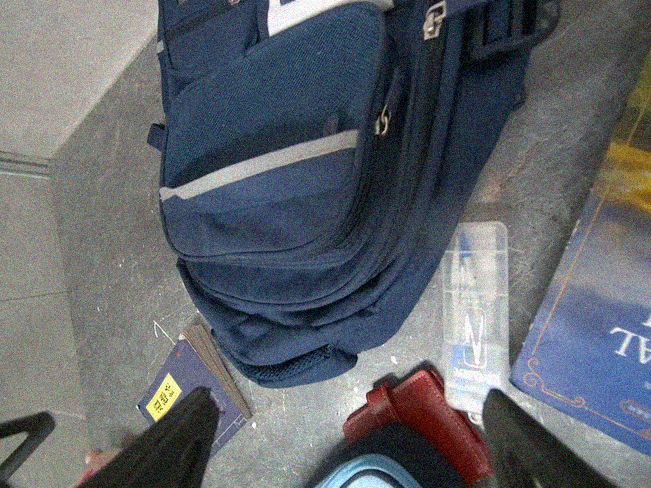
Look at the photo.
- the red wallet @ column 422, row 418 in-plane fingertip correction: Right by 6.0 cm; down by 13.2 cm
